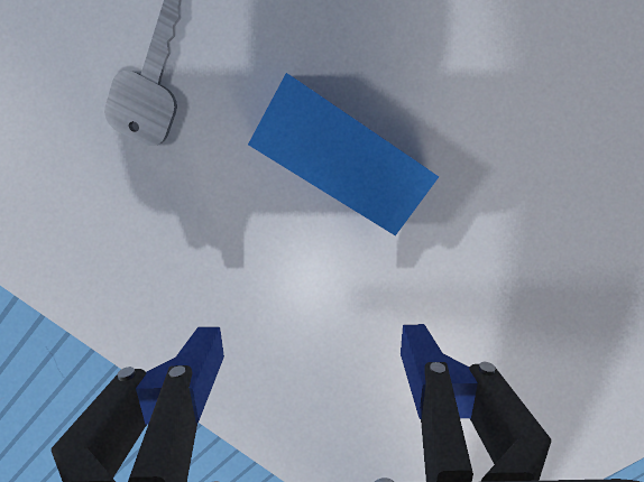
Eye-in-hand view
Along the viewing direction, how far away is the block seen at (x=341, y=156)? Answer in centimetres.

13.6 centimetres

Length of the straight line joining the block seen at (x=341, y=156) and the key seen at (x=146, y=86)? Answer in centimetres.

7.8 centimetres

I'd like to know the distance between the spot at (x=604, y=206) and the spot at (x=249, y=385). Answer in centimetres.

19.0 centimetres

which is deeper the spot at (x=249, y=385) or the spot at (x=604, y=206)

the spot at (x=249, y=385)

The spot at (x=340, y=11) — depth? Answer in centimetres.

13.5 centimetres

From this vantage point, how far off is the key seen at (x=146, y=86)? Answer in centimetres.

14.2 centimetres

